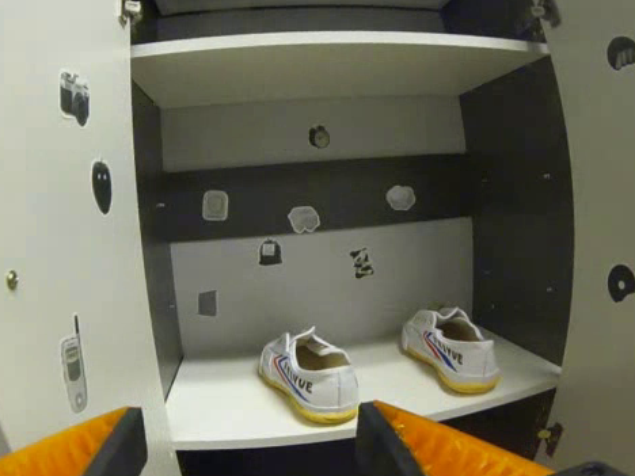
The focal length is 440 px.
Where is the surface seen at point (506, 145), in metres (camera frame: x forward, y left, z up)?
(0.586, -0.284, 0.146)

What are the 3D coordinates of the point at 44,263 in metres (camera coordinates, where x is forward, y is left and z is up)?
(0.179, 0.131, -0.017)

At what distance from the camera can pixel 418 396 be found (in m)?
0.47

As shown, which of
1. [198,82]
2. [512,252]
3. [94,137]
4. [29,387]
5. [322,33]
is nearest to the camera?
[29,387]

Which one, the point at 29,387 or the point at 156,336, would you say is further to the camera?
the point at 156,336

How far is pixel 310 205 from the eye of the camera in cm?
66.5

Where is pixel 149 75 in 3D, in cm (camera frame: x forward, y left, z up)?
(44.1, 18.9, 21.4)

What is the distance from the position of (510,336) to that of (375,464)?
569mm

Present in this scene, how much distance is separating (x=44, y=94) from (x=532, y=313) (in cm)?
62.3

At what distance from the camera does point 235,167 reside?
637mm

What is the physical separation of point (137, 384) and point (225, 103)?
0.49 m

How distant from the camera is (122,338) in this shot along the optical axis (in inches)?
11.29

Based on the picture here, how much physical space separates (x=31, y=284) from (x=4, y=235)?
0.107 ft

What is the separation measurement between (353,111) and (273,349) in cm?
42.3

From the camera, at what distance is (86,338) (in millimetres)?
221

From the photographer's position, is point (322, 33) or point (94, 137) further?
point (322, 33)

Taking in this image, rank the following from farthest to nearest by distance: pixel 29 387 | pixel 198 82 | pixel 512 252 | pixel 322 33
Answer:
pixel 512 252, pixel 198 82, pixel 322 33, pixel 29 387

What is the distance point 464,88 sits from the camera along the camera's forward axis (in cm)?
63.6

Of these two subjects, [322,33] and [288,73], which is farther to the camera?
[288,73]

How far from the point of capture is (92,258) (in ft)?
0.81

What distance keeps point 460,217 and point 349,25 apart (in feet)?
1.35

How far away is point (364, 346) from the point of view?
0.67 metres

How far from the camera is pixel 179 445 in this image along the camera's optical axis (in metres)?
0.38
